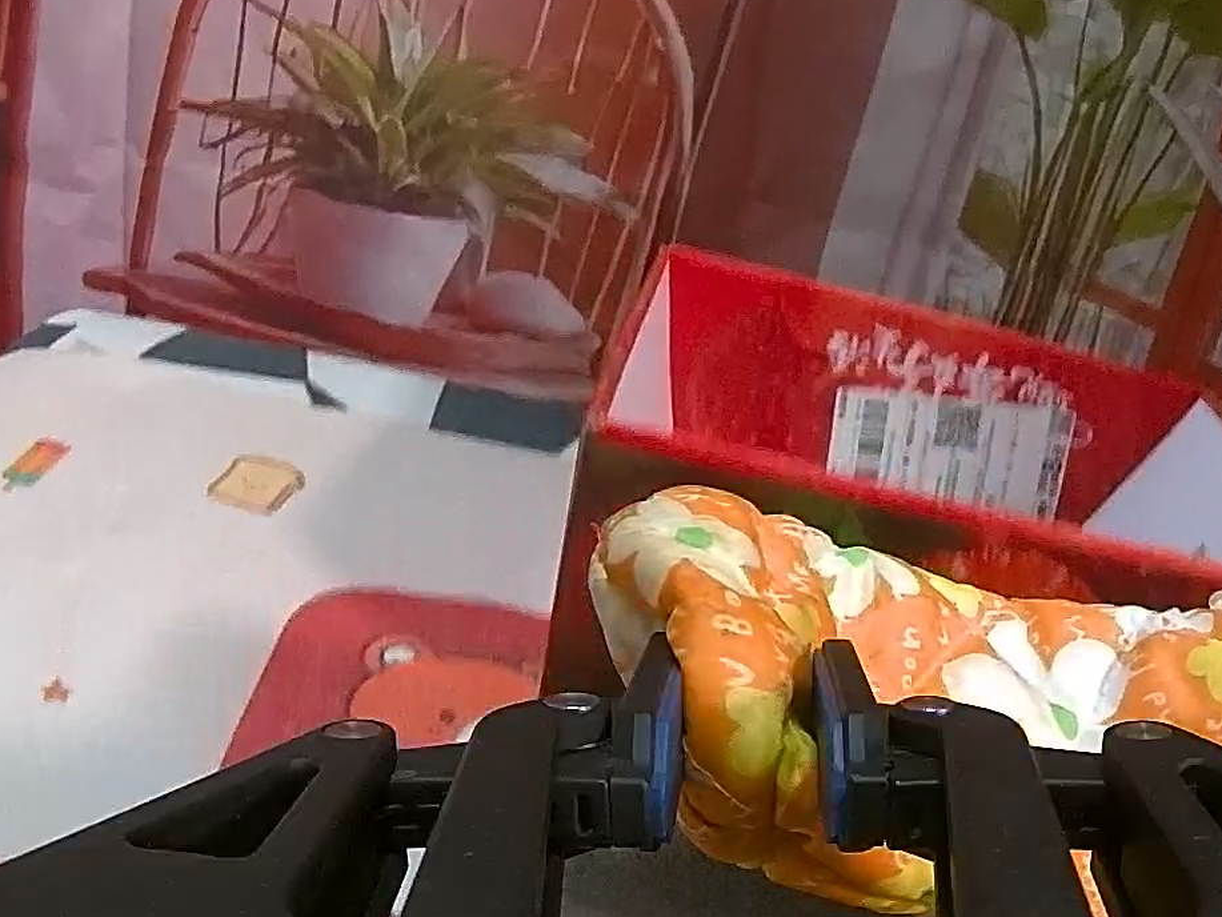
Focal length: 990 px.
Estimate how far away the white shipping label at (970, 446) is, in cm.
53.5
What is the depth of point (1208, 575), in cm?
28.9
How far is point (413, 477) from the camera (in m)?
0.471
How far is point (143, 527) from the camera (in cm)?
36.8
